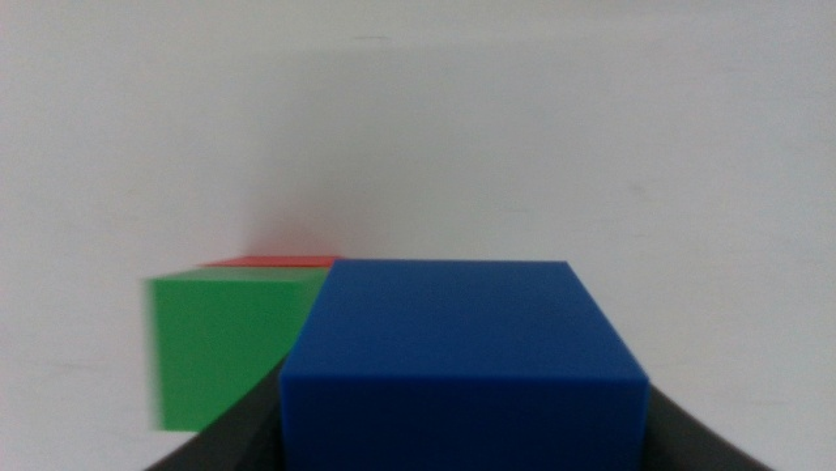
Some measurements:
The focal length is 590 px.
(1) What is the separation between the fingertips and the blue cube at pixel (463,368) (metres)? Digits only.
Solution: 0.028
(2) do i go right to grab the green cube at pixel (227,313)?
Solution: No
(3) distance camera the green cube at pixel (227,313)
(Unit: metres) Digits only.
Solution: 0.183
